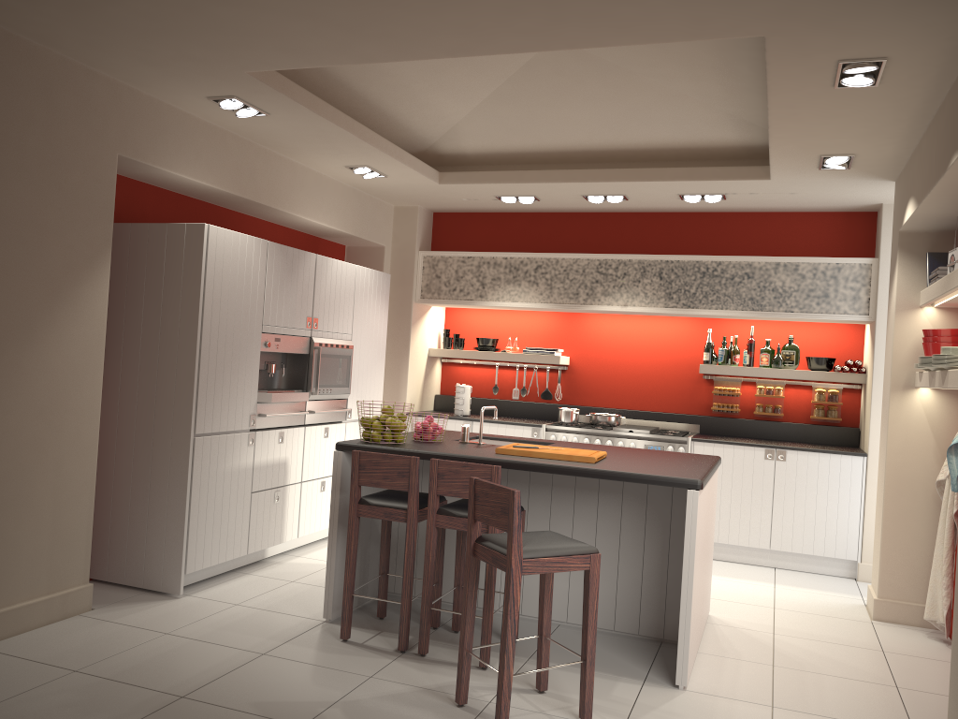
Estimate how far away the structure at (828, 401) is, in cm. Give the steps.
Edge pixels: (826, 384), (826, 422)
True span ~ 33.2 cm
Apparent span = 422 - 384 = 38 px
Focal length ~ 830 px
Depth = focal length * true span / apparent span = 830 * 33.2 / 38 = 725.2 cm
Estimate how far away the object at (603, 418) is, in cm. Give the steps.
Edge pixels: (587, 415), (623, 418)
True span ~ 34.5 cm
Apparent span = sqrt((623 - 587)**2 + (418 - 415)**2) = 36 px
Depth = focal length * true span / apparent span = 830 * 34.5 / 36 = 795.4 cm
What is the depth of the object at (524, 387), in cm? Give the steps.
Edge pixels: (524, 366), (524, 397)
True span ~ 31.5 cm
Apparent span = 397 - 366 = 31 px
Depth = focal length * true span / apparent span = 830 * 31.5 / 31 = 843.4 cm
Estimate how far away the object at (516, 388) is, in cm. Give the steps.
Edge pixels: (517, 365), (517, 400)
True span ~ 36.0 cm
Apparent span = 400 - 365 = 35 px
Depth = focal length * true span / apparent span = 830 * 36.0 / 35 = 853.7 cm
